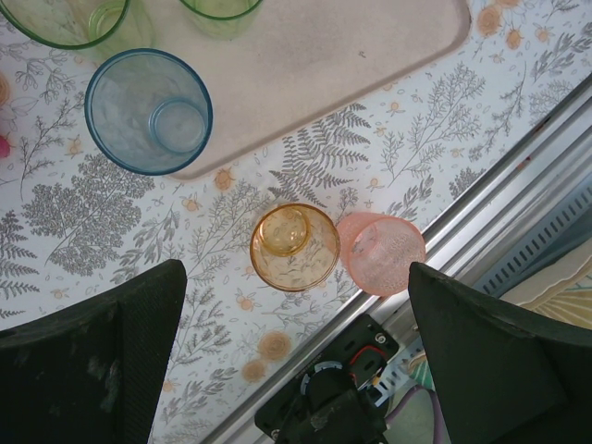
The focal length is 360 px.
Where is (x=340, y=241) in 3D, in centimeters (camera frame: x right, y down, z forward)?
(4.7, 1.9, 35.6)

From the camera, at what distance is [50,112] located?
0.360m

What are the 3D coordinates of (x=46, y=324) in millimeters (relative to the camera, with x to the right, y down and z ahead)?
(-55, 23, 81)

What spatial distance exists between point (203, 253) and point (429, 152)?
290 mm

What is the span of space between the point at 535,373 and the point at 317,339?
0.400 m

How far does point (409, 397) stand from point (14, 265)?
1.641 feet

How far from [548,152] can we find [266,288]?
39.4 cm

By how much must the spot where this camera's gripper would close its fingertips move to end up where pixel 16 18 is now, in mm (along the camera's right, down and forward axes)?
(-173, -146, 75)

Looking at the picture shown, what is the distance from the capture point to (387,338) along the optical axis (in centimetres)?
45.4

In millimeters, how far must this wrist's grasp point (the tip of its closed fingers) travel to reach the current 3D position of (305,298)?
299

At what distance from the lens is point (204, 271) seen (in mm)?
414

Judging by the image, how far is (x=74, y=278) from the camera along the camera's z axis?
1.289 feet

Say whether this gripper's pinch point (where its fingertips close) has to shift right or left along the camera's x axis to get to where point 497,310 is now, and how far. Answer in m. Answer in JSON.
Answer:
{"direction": "right", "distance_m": 0.051}

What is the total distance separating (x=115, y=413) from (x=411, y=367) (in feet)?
1.154

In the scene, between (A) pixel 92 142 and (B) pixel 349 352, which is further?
(B) pixel 349 352

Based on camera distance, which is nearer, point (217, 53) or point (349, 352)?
point (217, 53)

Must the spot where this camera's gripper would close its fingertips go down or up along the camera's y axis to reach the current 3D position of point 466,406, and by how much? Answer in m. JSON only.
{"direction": "down", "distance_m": 0.031}

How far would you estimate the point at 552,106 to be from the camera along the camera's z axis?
0.444 metres

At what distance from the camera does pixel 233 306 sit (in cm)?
42.7

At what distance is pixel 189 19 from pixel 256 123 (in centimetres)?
12.1

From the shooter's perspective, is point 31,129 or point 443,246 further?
point 443,246

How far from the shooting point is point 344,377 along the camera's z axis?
42.4 cm

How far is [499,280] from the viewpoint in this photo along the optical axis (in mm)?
478

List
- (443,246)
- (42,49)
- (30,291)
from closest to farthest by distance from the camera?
(42,49) → (30,291) → (443,246)

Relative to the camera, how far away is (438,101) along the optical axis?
42.0 centimetres

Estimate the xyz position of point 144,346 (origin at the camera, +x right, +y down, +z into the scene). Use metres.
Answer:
(-0.045, 0.037, 0.109)

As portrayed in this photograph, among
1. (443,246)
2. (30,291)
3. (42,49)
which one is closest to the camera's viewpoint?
(42,49)
